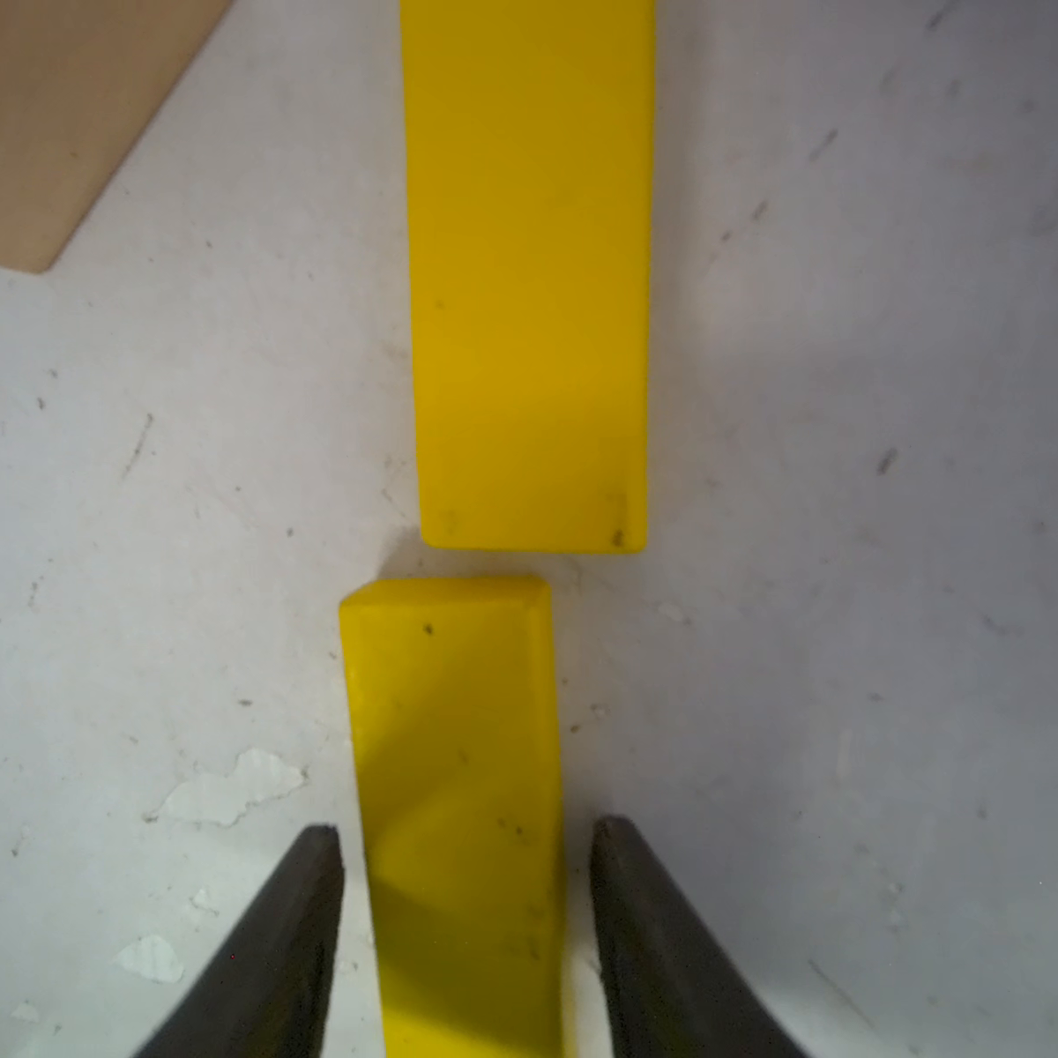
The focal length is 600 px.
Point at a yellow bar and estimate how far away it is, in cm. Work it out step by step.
Location: (444, 644)
Endpoints: (363, 825), (561, 813)
Span in pixels = √((561 − 363)² + (825 − 813)²) = 198 px
Real span ≈ 3.0 cm
Distance from the camera = focal length × real span / span in pixels = 600 × 3.0 / 198 = 9.1 cm
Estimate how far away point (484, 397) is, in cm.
7.7
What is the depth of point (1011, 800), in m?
0.081
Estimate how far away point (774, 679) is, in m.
0.086
